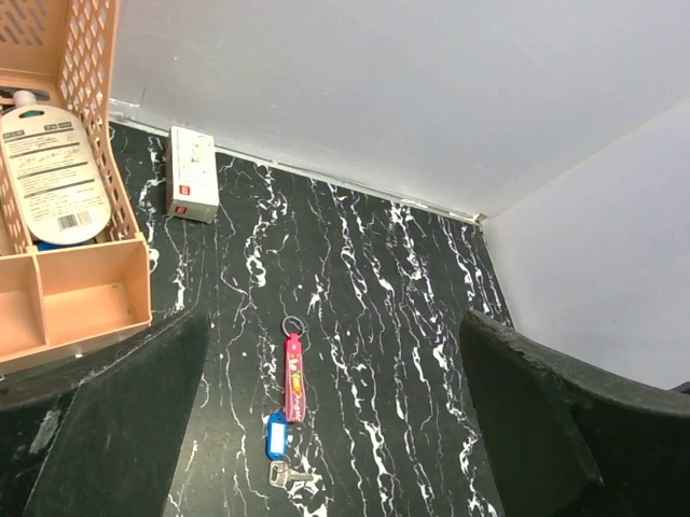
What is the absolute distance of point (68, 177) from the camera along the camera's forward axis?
40.4cm

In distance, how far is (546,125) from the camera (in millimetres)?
714

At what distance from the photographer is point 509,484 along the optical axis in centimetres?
10.5

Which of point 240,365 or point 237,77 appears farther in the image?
point 237,77

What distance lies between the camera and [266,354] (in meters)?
0.488

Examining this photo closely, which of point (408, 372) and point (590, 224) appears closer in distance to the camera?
point (408, 372)

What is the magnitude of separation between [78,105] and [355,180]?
0.423m

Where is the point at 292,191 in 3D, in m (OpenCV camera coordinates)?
(-0.067, -0.105, 0.636)

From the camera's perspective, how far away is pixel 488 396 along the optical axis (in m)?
0.119

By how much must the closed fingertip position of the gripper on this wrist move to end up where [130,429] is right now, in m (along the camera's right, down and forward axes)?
(-0.044, 0.019, -0.056)

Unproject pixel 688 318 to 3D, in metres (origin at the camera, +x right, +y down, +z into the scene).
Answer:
(0.541, 0.088, 0.644)

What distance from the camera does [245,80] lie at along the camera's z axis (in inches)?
21.13

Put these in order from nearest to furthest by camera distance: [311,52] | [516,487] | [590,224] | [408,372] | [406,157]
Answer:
[516,487]
[311,52]
[408,372]
[406,157]
[590,224]

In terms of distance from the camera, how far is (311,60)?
530 mm

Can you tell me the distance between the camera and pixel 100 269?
384mm

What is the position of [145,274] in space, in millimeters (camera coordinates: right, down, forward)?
(-173, 11, 380)

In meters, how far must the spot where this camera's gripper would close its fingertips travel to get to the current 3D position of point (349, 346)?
0.425

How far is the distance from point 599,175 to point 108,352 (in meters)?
0.892

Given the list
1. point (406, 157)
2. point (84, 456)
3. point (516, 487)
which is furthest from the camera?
point (406, 157)

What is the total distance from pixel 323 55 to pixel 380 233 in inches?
11.54

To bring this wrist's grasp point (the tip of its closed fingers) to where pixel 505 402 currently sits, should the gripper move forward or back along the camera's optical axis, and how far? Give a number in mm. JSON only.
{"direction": "back", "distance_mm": 42}

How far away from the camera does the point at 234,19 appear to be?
18.38 inches

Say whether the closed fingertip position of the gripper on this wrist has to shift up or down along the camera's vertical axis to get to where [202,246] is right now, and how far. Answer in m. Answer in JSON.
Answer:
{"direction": "up", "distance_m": 0.037}

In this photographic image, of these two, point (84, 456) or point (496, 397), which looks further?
point (496, 397)

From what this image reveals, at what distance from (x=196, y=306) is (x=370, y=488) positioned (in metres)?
0.287

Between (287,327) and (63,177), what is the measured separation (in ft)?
0.936

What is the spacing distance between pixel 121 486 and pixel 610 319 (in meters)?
0.827
